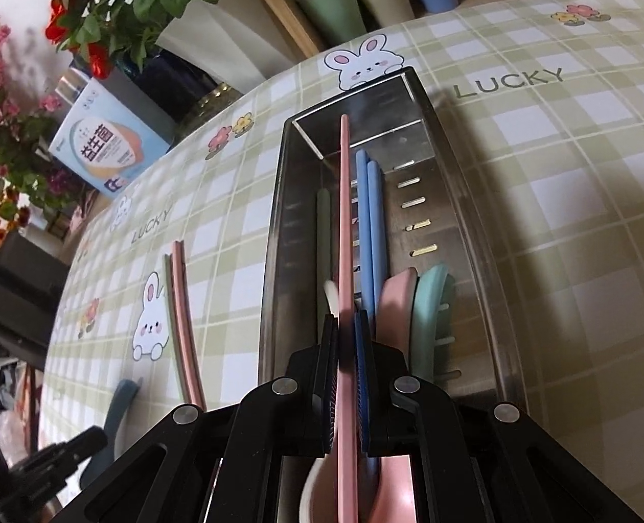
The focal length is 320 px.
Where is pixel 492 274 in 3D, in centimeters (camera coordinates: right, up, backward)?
(5.5, -0.4, -9.2)

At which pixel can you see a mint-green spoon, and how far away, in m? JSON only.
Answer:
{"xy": [429, 303], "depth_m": 0.121}

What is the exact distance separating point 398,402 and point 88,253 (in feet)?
2.140

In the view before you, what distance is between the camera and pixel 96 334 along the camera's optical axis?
0.326 m

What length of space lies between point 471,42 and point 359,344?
284 mm

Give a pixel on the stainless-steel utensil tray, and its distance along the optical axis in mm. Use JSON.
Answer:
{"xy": [452, 196], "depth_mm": 114}

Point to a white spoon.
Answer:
[332, 293]

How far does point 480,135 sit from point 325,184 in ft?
0.357

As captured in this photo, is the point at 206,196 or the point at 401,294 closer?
the point at 401,294

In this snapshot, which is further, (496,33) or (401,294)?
(496,33)

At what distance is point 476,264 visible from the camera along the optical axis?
97 millimetres

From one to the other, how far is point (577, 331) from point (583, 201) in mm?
67

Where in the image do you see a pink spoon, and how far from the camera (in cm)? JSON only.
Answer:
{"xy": [395, 299], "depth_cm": 13.1}

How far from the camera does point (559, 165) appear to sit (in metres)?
0.129

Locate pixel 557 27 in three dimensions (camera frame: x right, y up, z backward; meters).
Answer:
(0.218, 0.220, -0.170)

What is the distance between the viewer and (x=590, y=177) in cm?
11.7

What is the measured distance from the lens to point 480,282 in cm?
9.4

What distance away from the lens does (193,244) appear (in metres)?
0.273

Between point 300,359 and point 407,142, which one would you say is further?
point 407,142

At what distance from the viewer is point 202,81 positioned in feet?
1.931

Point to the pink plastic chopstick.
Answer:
(345, 227)

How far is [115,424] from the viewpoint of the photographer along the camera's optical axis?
0.216 metres
